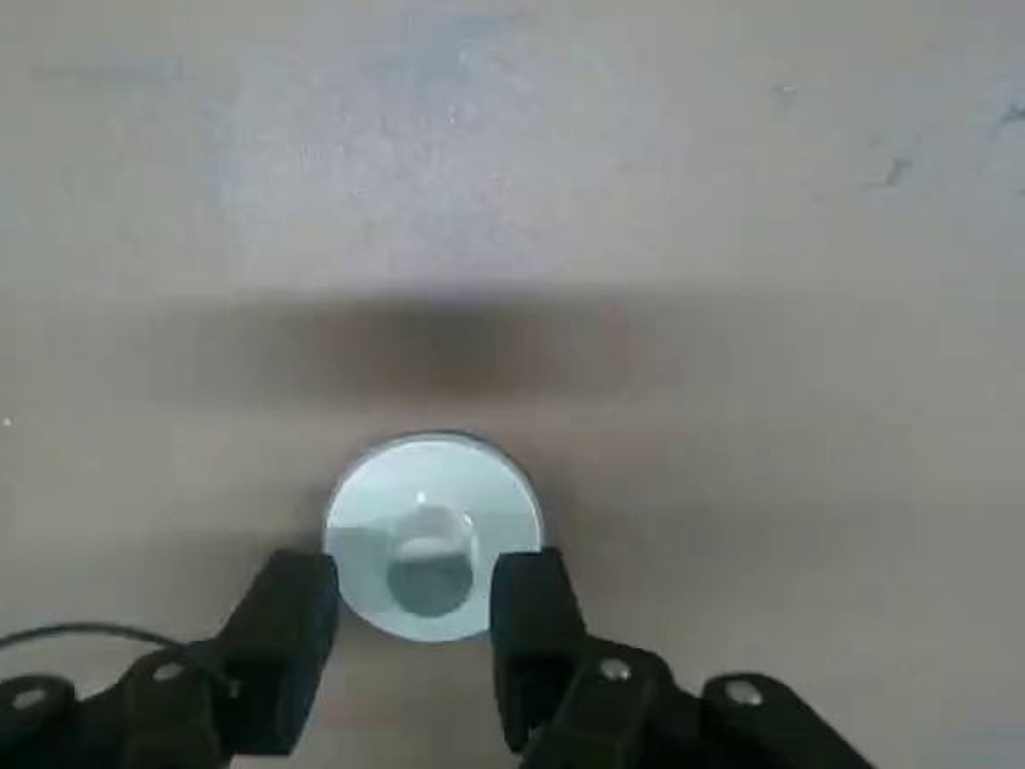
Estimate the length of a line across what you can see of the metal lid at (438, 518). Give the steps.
True span ≈ 6.2 cm
Endpoints: (366, 621), (490, 445)
Span in pixels = √((490 − 366)² + (621 − 445)²) = 215 px
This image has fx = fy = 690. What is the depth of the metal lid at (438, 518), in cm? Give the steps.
Distance from the camera = focal length × true span ÷ span in pixels = 690 × 6.2 ÷ 215 = 19.9 cm
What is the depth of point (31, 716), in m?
0.088
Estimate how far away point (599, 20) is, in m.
0.176
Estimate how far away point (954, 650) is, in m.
0.206
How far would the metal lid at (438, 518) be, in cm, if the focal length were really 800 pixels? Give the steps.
Distance from the camera = focal length × true span ÷ span in pixels = 800 × 6.2 ÷ 215 = 23.1 cm
